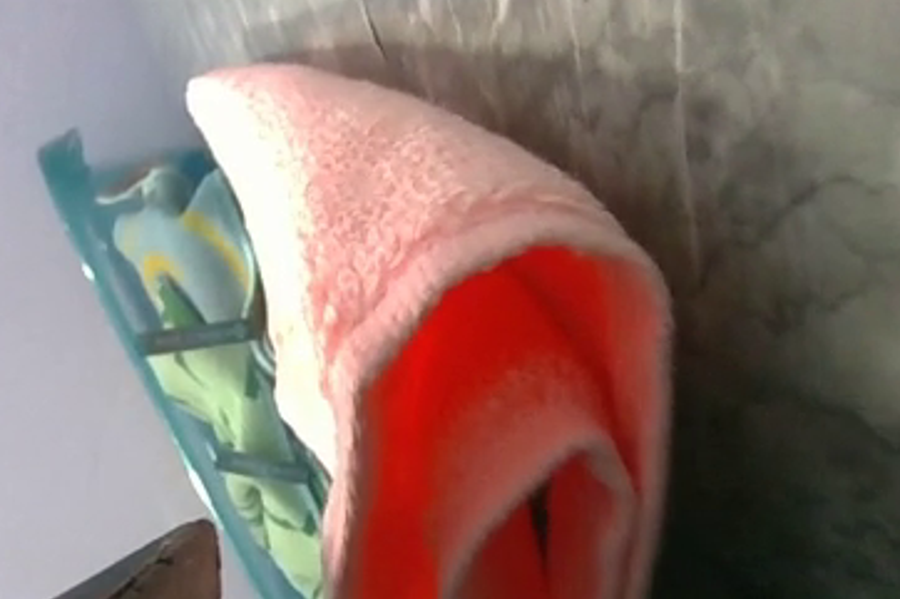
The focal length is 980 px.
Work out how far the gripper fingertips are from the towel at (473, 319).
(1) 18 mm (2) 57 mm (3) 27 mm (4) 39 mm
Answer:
(2) 57 mm
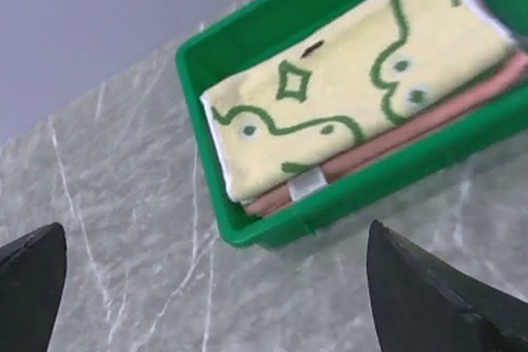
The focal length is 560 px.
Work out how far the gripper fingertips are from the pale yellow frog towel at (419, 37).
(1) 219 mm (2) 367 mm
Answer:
(2) 367 mm
